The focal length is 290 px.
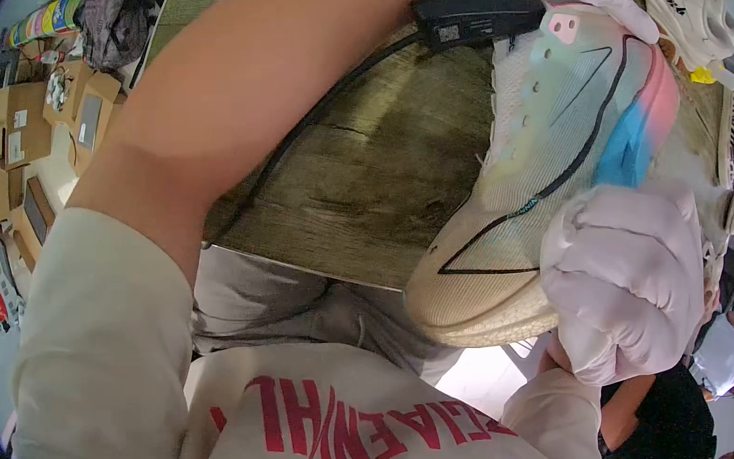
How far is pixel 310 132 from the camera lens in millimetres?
190

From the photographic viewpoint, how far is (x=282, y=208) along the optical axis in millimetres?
209

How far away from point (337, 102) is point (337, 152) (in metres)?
0.036

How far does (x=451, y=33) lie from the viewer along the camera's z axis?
0.540ft

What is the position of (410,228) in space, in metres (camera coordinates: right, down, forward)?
(0.033, -0.001, 0.220)

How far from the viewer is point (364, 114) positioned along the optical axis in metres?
0.188

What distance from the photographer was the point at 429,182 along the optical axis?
0.207 metres

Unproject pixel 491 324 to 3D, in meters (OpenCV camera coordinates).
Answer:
(0.059, 0.046, 0.125)

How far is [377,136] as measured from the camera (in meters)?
0.194

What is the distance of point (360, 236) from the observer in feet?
0.727

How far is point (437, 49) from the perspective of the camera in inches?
6.72

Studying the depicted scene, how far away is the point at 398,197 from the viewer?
211 mm

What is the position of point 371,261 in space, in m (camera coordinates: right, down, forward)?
(0.004, 0.025, 0.229)
